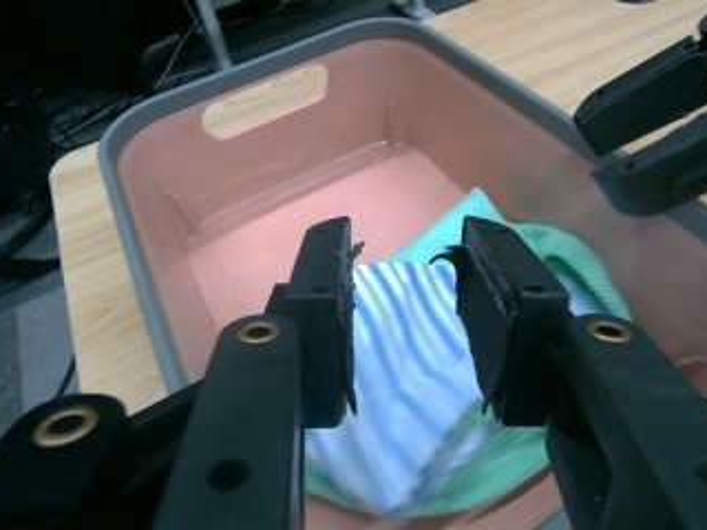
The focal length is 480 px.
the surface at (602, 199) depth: 0.21 meters
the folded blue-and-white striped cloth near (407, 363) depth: 0.21 meters
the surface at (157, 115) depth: 0.27 meters
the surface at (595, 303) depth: 0.22 meters
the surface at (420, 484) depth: 0.18 meters
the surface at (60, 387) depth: 1.08 meters
